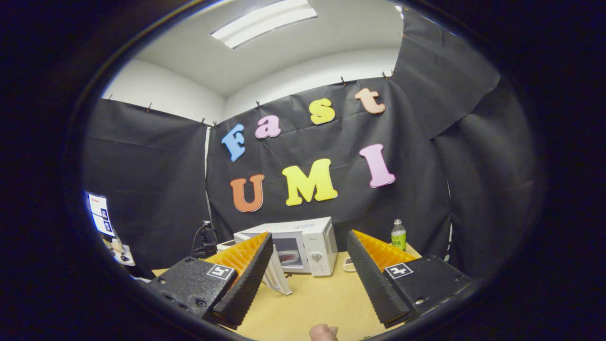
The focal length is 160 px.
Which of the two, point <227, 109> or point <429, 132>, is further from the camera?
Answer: point <227, 109>
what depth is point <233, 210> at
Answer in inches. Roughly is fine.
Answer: 45
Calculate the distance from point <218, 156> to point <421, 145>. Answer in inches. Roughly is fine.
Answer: 66
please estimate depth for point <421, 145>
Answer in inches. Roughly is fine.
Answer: 30
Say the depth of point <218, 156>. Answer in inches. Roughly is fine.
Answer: 51
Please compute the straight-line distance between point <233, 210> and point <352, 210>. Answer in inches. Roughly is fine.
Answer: 37
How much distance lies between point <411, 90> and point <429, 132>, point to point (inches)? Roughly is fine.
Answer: 15
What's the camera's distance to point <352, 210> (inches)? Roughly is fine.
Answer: 35
